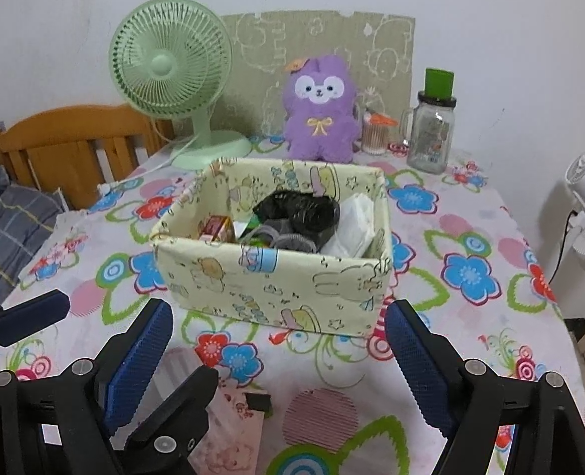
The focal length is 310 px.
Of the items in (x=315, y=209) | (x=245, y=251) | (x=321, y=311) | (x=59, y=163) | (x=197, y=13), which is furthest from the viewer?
(x=59, y=163)

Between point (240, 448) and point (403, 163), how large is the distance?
530 millimetres

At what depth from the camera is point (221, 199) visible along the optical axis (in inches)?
14.08

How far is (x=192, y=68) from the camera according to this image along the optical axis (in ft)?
1.324

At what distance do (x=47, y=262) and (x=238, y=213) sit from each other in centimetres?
30.2

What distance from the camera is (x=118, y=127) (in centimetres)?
68.1

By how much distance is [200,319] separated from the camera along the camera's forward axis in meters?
0.289

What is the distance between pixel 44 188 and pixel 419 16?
128.7 cm

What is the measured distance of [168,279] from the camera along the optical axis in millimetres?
260

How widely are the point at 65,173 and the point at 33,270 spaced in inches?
26.38

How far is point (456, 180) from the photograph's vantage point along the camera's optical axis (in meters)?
0.501

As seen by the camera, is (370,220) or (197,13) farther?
(197,13)

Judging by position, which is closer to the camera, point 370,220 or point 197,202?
point 370,220

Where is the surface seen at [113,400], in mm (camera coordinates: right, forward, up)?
(-46, 62, -43)

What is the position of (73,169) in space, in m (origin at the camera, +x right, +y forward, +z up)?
(-0.708, 0.799, 0.212)

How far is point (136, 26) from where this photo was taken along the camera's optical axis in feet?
1.157

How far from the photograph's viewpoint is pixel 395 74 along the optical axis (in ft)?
1.783

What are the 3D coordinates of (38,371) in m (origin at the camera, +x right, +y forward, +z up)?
(-0.262, 0.218, -0.146)

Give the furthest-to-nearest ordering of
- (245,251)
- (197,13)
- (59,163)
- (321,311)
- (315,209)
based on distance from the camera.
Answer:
(59,163), (197,13), (315,209), (321,311), (245,251)

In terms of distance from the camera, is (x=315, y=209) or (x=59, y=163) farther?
(x=59, y=163)

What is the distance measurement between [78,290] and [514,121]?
0.867 m

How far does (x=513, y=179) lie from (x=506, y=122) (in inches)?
6.06

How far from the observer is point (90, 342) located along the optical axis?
257 millimetres
